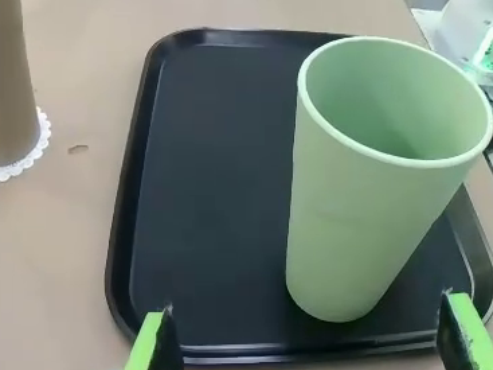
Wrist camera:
Input: camera to the mint cup distance pls
No need to be exact. Answer in a sentence.
Output: The camera is 190 millimetres from the mint cup.
Input: I'm wondering whether the mint cup is less wide than 40 millimetres. Reply YES or NO.
Output: NO
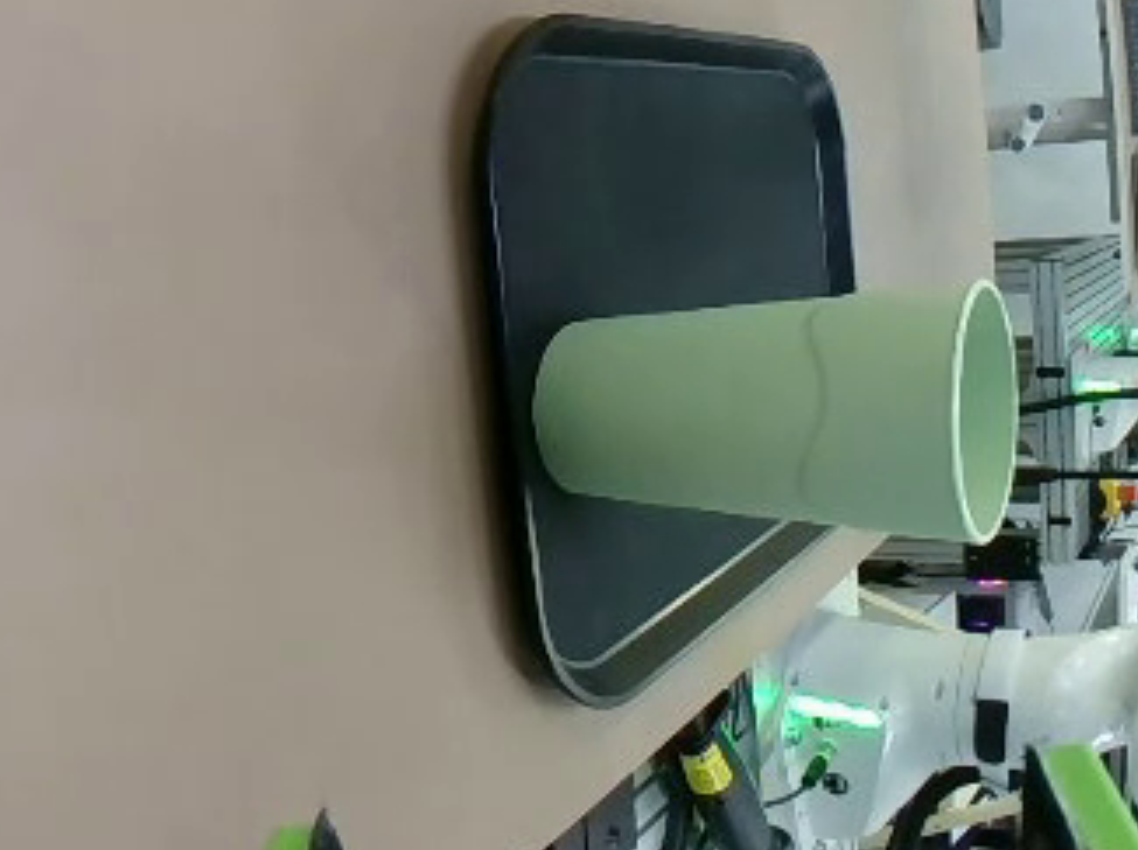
Input: camera to the tray cup distance pls
No need to be exact. Answer in a sentence.
Output: The camera is 403 millimetres from the tray cup.
Input: I'm wondering whether the tray cup is less wide than 40 millimetres. Reply YES or NO.
Output: NO
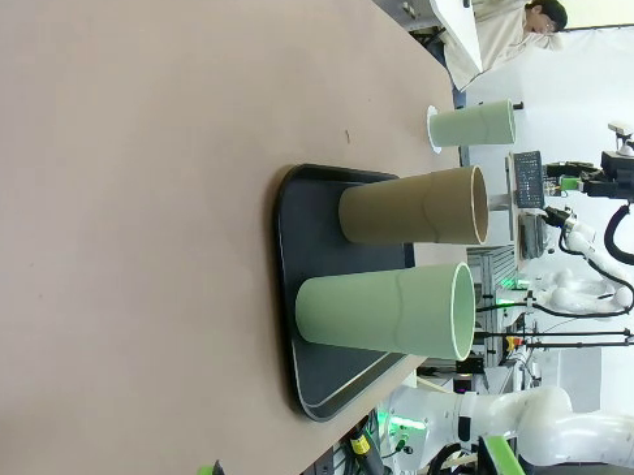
Input: camera to the mint cup distance pls
No need to be exact. Answer in a sentence.
Output: The camera is 402 millimetres from the mint cup.
